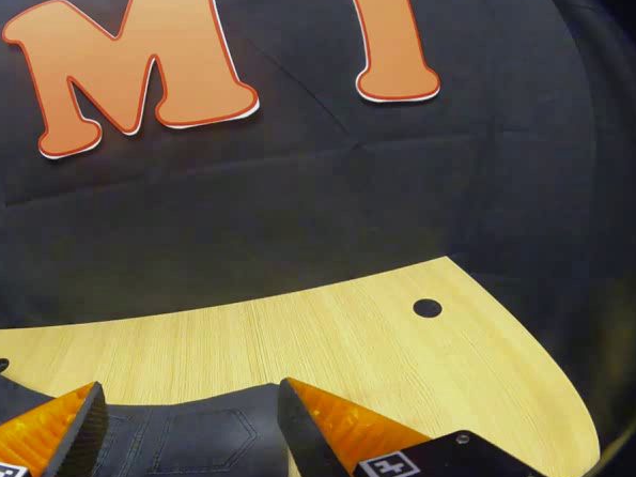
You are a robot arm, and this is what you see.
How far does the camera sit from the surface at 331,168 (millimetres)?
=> 569
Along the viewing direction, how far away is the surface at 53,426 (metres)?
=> 0.079
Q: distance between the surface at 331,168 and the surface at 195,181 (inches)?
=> 9.0
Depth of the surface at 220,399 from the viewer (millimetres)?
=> 425
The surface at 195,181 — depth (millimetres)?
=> 519
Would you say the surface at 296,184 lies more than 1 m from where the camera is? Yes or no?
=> no
